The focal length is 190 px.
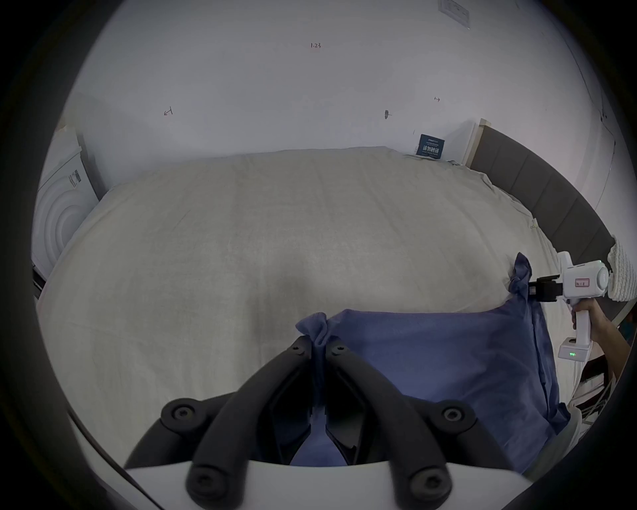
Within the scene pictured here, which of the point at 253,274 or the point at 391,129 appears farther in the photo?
the point at 391,129

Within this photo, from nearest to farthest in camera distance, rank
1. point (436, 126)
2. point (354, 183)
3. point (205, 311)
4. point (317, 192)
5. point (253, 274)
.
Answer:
point (205, 311) < point (253, 274) < point (317, 192) < point (354, 183) < point (436, 126)

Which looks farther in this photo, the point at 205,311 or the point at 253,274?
the point at 253,274

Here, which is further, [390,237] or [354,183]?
[354,183]

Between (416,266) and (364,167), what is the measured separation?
1.345 feet

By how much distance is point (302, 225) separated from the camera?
13.57 inches

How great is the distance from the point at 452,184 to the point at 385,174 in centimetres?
29.3

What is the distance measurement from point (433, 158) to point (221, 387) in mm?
1182

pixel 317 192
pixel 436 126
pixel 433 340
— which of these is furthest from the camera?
pixel 436 126

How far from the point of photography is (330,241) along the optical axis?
12.64 inches

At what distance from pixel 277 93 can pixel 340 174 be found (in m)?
0.474

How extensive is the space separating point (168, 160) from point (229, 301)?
899mm

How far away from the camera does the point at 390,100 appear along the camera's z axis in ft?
2.014

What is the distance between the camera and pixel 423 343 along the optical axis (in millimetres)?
187

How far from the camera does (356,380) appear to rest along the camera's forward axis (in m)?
0.065

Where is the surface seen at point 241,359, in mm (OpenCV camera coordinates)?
(-91, 121, 187)

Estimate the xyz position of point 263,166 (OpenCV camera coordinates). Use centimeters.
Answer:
(-17.8, -28.7, 54.5)

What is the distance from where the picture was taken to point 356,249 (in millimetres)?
314

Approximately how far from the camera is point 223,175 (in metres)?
0.496

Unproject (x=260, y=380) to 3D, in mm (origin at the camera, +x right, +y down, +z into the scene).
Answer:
(-24, 51, 64)

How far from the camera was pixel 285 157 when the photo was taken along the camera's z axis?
0.610 metres

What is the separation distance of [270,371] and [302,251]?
0.786 ft

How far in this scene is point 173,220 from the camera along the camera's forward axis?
0.344m
